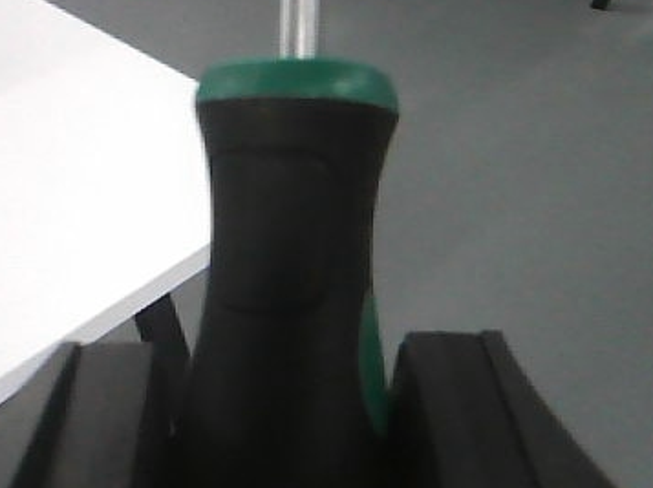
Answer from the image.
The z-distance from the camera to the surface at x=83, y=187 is 72 centimetres.
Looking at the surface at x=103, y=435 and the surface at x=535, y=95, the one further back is the surface at x=535, y=95.
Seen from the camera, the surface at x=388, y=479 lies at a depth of 10 centimetres.
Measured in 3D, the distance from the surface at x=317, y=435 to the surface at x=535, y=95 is 216 centimetres.
